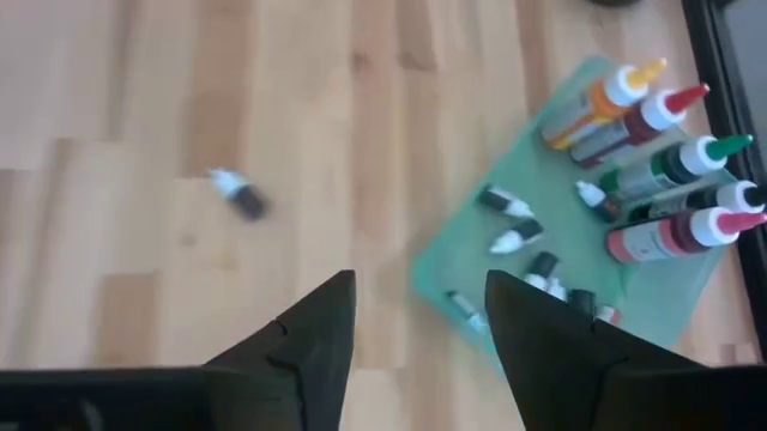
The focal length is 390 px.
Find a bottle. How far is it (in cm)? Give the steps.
Location: (601, 105)
Edge pixels: (543, 139), (665, 64)
Span in the image = √((665 - 543)² + (139 - 64)²) = 143 px
Real span ≈ 11.1 cm
Depth = focal length · real span / span in the image = 390 · 11.1 / 143 = 30.3 cm
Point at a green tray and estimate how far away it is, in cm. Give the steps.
Location: (651, 289)
Edge pixels: (496, 165), (686, 324)
Span in the image = √((686 - 496)² + (324 - 165)²) = 248 px
Real span ≈ 23.4 cm
Depth = focal length · real span / span in the image = 390 · 23.4 / 248 = 36.8 cm
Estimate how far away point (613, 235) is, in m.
0.356
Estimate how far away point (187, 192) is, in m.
0.296
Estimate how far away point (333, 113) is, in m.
0.336
